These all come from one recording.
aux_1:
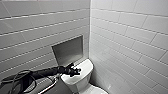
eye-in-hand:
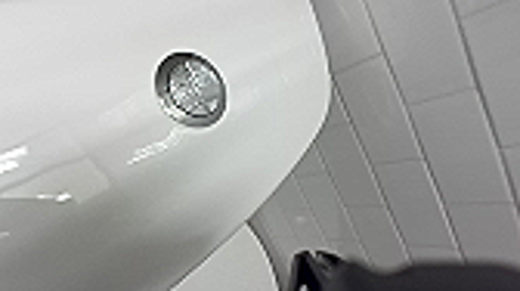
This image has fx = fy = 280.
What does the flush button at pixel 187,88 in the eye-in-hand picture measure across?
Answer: 0.053 m.
